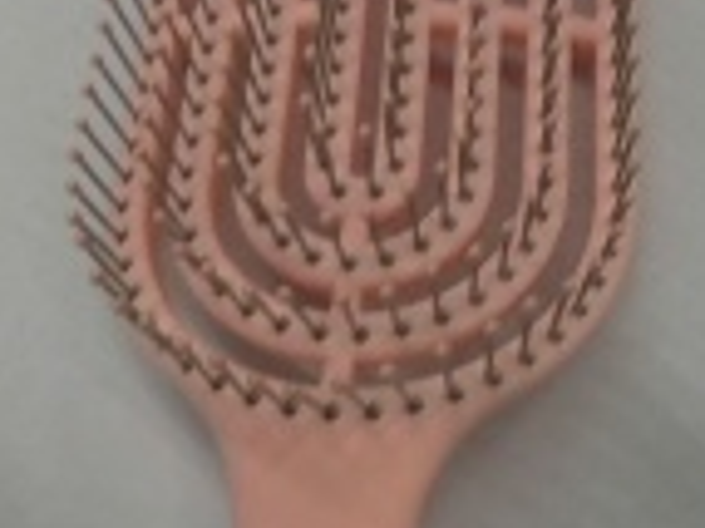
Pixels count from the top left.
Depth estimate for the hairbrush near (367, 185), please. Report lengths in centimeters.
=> 15.1
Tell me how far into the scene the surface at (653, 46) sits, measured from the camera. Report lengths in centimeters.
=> 15.8
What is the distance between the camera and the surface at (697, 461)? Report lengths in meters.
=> 0.138
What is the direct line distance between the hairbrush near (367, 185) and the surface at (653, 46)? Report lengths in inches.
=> 1.9
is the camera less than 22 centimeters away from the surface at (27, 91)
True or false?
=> true
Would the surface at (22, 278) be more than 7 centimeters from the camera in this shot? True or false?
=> true
